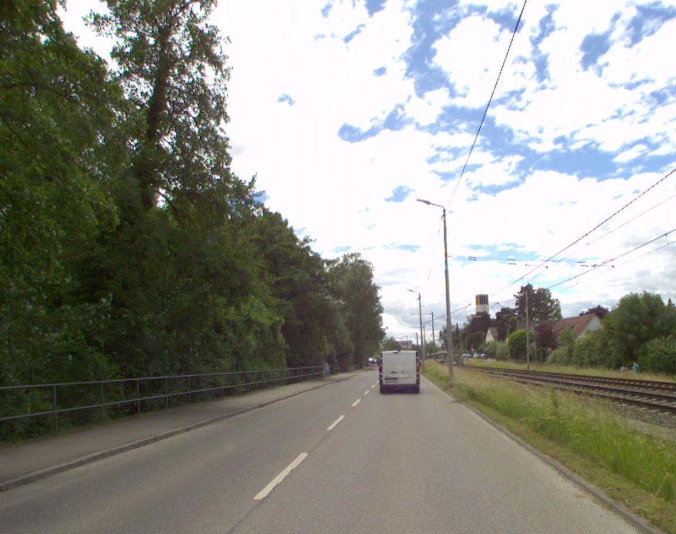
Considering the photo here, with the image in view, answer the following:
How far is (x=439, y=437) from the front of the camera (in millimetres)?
9836

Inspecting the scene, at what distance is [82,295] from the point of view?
67.5 ft

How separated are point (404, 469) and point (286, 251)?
40.6m

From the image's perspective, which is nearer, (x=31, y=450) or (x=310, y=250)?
(x=31, y=450)

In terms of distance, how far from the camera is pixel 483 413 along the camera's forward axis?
545 inches

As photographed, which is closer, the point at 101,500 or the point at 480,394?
the point at 101,500

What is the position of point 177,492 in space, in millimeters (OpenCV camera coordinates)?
(-1957, 2728, 6459)

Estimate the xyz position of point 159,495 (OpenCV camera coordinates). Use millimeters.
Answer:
(-2153, 2730, 6373)

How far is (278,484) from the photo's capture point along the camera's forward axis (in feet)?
21.6

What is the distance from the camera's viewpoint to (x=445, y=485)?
6017mm

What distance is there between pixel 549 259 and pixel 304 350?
26885 millimetres

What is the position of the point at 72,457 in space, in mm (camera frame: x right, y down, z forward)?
(-4514, 3250, 9300)

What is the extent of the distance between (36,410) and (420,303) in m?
48.2

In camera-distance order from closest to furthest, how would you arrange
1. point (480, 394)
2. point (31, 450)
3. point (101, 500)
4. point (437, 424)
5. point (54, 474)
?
point (101, 500), point (54, 474), point (31, 450), point (437, 424), point (480, 394)

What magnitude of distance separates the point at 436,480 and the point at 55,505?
4522 mm

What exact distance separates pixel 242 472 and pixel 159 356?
455 inches

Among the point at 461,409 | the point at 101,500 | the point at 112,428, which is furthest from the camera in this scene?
the point at 461,409

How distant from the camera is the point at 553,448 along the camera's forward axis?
25.5 feet

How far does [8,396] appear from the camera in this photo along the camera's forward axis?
1219 centimetres

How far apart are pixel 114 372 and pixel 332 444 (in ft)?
30.3

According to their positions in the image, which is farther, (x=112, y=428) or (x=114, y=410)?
(x=114, y=410)

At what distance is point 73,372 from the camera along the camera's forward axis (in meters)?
16.3

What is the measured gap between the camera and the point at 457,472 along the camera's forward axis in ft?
22.1
